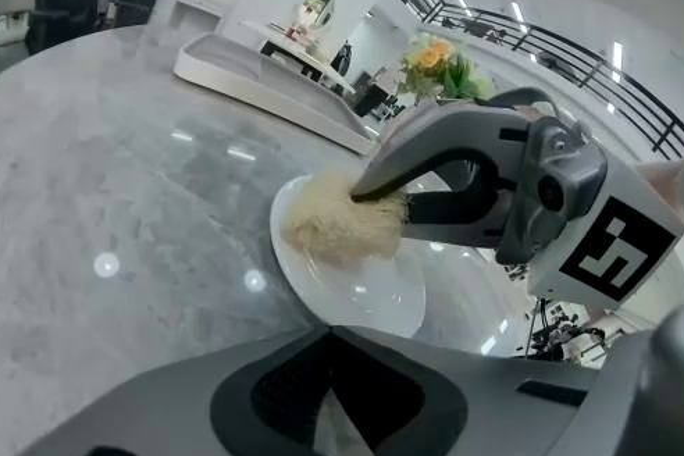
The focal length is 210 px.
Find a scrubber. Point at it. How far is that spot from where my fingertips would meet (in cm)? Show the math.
Where the fingertips would meet: pixel (341, 321), depth ≈ 11.0 cm
Scrubber: pixel (337, 225), depth ≈ 12.4 cm
Ahead = object depth - fingertip depth = 12.4 - 11.0 = 1.4 cm
Right of the fingertips ≈ -0.2 cm
Down from the fingertips ≈ -5.3 cm
Distance = sqrt(ahead^2 + right^2 + down^2) = sqrt(1.4^2 + (-0.2)^2 + (-5.3)^2) = 5.5 cm
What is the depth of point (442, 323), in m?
0.186
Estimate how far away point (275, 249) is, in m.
0.125
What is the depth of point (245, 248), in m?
0.117
